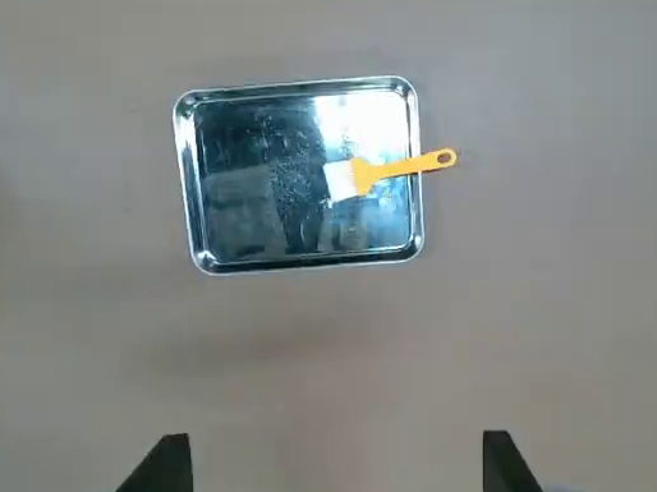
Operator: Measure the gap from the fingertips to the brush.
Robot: 43.4 cm
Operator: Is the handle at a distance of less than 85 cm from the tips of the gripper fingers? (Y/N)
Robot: Y
